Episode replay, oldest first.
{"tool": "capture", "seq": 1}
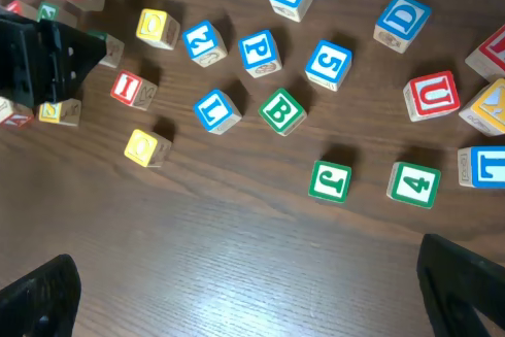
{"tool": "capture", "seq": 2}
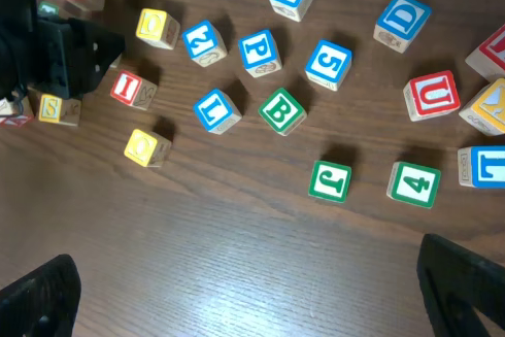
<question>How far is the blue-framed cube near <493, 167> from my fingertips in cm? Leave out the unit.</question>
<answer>23.8</answer>
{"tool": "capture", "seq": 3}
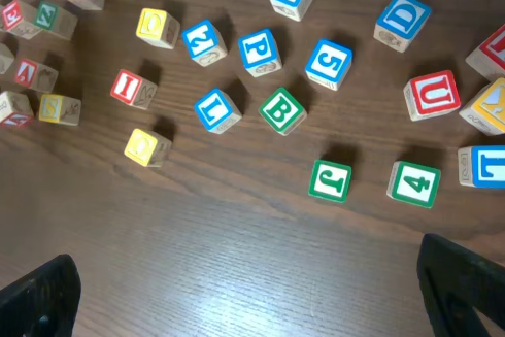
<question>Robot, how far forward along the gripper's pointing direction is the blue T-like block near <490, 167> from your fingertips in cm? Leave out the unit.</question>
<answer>14.4</answer>
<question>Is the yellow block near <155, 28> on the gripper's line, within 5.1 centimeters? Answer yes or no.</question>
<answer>No.</answer>
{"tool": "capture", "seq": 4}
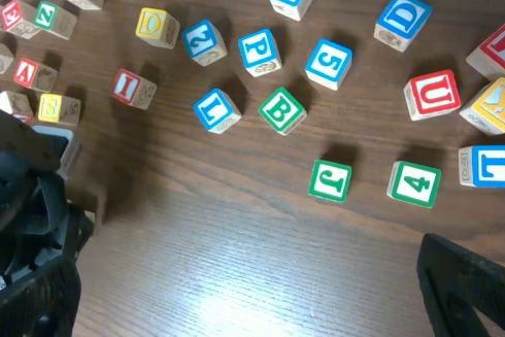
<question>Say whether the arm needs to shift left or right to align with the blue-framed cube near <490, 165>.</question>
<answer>right</answer>
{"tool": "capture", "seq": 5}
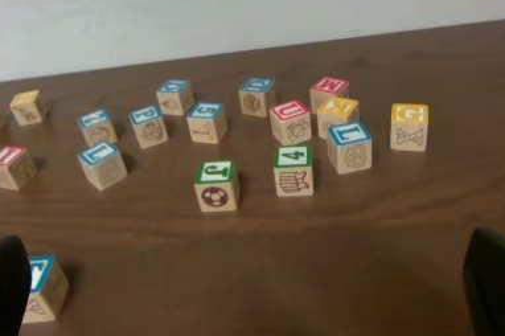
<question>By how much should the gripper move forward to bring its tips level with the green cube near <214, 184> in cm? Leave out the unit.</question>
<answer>21.1</answer>
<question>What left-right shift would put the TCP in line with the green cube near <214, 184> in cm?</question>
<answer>2.0 left</answer>
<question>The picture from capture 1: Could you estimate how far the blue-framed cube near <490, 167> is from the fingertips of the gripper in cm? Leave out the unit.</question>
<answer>23.8</answer>
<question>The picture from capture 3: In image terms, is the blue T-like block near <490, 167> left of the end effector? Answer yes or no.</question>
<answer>No.</answer>
